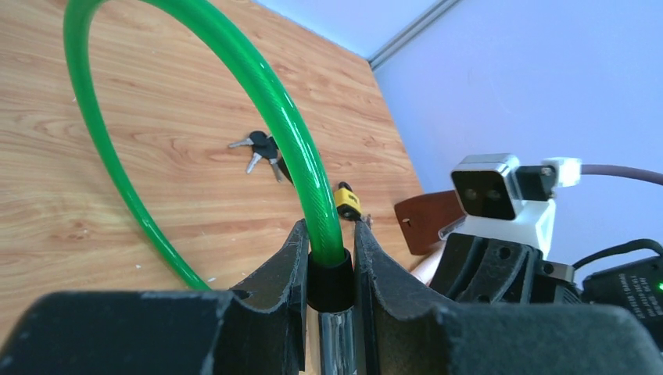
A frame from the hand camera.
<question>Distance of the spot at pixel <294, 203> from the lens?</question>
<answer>Roughly 18.8 in.</answer>
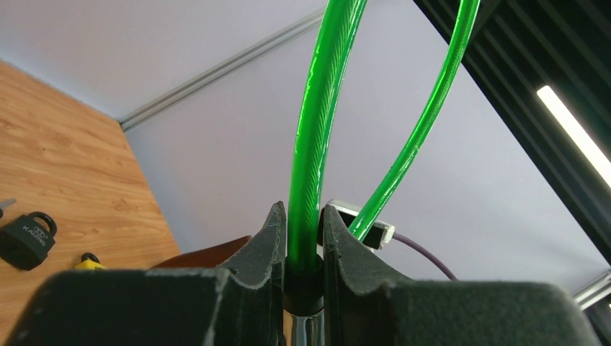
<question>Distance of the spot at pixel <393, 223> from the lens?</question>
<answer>Roughly 32.7 in.</answer>
